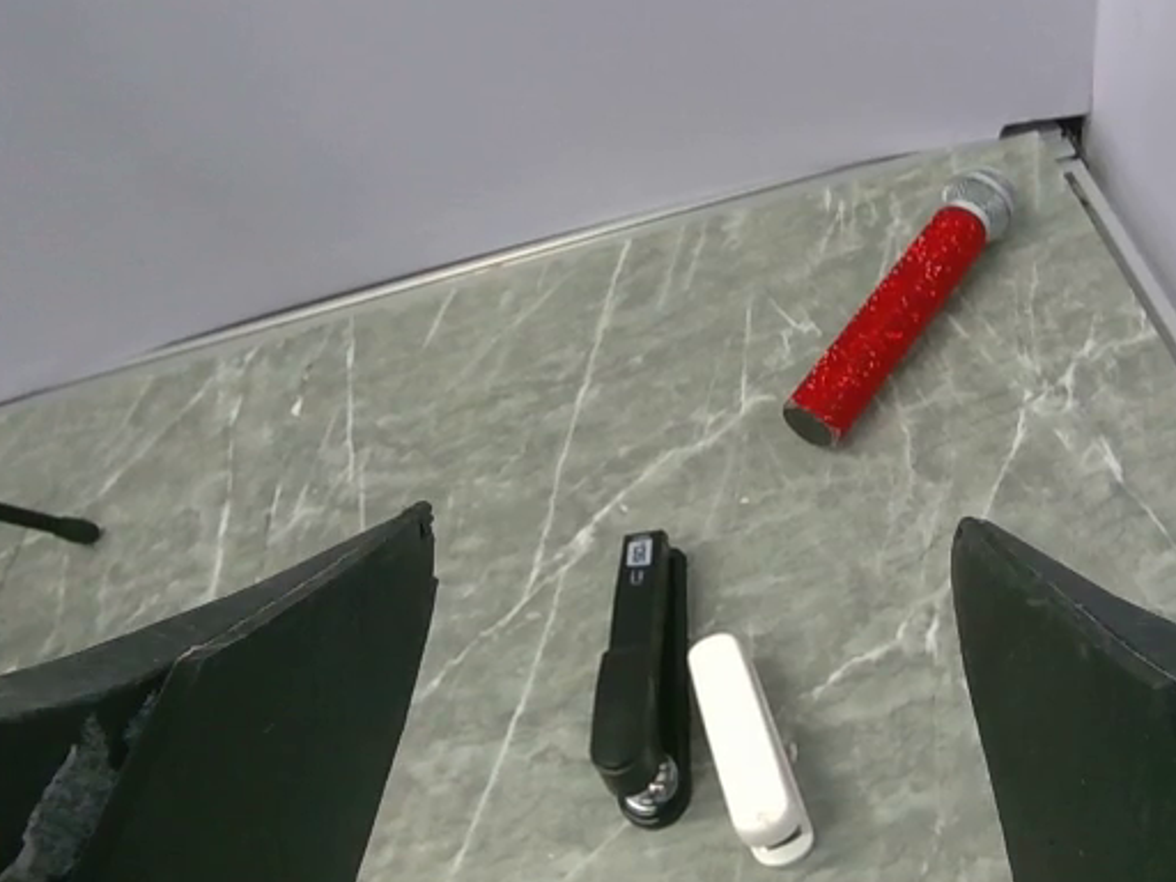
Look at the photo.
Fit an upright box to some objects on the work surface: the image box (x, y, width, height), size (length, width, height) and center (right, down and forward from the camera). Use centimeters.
white plastic device: [689, 634, 126, 232], [9.9, 3.2, 5.1], [7.6, 14.4, 42.3] cm
red glitter microphone: [783, 170, 230, 278], [22.1, 3.8, 4.4], [20.1, -8.0, 54.7] cm

